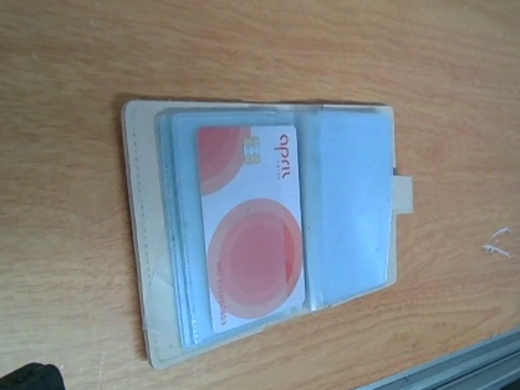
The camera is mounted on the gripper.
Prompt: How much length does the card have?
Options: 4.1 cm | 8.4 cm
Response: 8.4 cm

